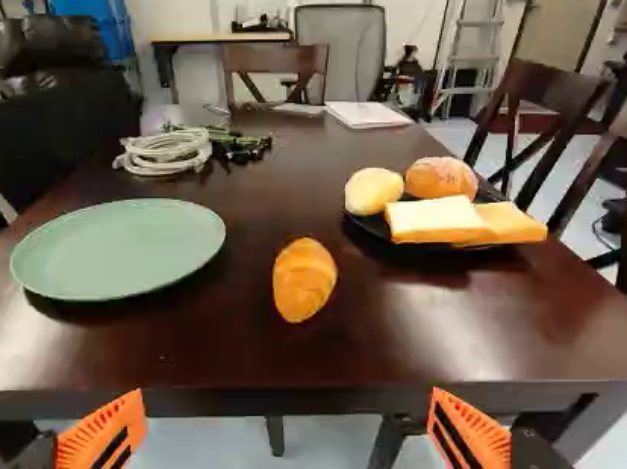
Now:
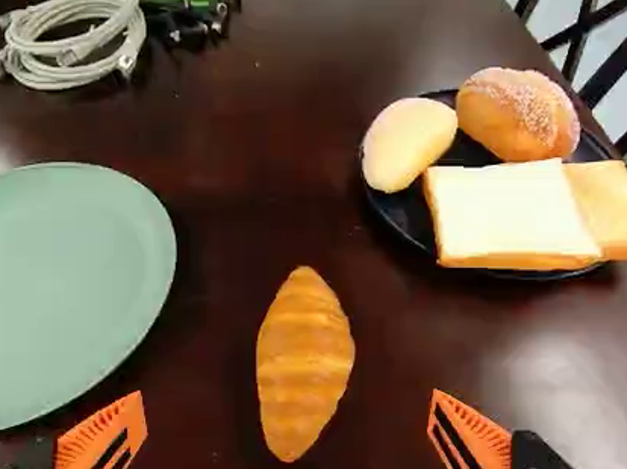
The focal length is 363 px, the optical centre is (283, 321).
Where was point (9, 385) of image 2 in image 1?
[112, 286]
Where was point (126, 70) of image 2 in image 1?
[197, 167]
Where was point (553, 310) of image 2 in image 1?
[472, 271]
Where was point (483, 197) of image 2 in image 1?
[419, 211]
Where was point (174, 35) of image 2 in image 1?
[229, 154]
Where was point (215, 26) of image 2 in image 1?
[255, 151]
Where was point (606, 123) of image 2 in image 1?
hidden
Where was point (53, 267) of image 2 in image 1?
[145, 242]
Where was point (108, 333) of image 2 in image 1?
[178, 267]
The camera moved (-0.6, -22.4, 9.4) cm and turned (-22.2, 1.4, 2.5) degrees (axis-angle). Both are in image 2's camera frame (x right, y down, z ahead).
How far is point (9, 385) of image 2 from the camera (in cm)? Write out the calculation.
In image 1: (112, 286)
Lens distortion: small
Corrected for the turn = (112, 286) rotated by (22.2, -1.4, -2.5) degrees = (75, 138)
Shift in y = 138 - 385 = -247 px
Pixels from centre = 138 - 321 = -183 px
Depth = (focal length · move down - pixels from centre · move ahead) / shift = (363 · (-22.4) - (-183) · 9.4) / (-247) = (-8131.2 - (-1720.2)) / (-247) = -6411 / (-247) = 26.0 cm
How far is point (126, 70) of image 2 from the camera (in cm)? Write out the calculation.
In image 1: (197, 167)
Lens distortion: small
Corrected for the turn = (197, 167) rotated by (22.2, -1.4, -2.5) degrees = (147, -41)
Shift in y = -41 - 70 = -111 px
Pixels from centre = -41 - 321 = -362 px
Depth = (focal length · move down - pixels from centre · move ahead) / shift = (363 · (-22.4) - (-362) · 9.4) / (-111) = (-8131.2 - (-3402.8)) / (-111) = -4728.4 / (-111) = 42.6 cm
